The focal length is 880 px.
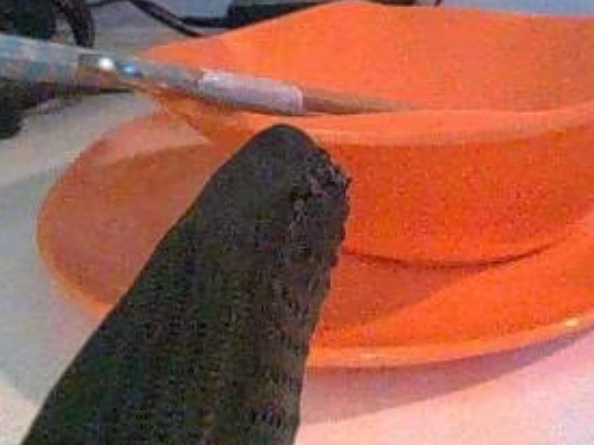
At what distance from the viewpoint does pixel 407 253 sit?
9.76 inches

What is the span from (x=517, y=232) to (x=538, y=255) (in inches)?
0.99

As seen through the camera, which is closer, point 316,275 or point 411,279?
point 316,275

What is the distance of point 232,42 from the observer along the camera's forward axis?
32.6cm

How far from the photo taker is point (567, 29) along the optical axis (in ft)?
1.081

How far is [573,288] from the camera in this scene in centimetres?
23.2

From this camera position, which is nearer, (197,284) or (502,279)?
(197,284)

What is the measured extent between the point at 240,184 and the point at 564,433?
131mm

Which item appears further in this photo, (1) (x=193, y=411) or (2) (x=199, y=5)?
(2) (x=199, y=5)

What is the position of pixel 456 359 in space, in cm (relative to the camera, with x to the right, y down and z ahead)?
(4.0, 3.3, 21.8)

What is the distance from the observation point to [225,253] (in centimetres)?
8.0

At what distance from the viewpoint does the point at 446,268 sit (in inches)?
10.01

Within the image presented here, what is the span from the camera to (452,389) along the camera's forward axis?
8.21 inches

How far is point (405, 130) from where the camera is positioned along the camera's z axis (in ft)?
0.631

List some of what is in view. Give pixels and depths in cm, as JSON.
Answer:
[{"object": "orange plate", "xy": [128, 245], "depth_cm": 26.7}]

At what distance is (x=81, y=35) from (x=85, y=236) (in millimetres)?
249

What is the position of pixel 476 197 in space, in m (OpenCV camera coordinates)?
(0.044, -0.006, 0.214)
